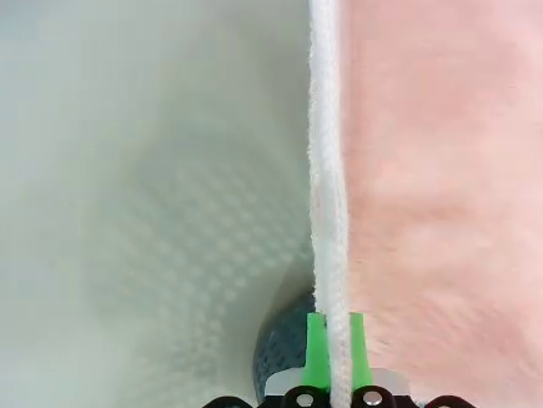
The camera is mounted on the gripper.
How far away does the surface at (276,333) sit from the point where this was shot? 0.480 metres
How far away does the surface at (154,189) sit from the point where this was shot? 0.469 metres
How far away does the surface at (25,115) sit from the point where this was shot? 0.421 metres
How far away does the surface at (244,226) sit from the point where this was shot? 0.500 metres
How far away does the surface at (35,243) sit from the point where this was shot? 0.446 metres
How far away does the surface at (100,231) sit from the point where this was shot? 0.462 metres
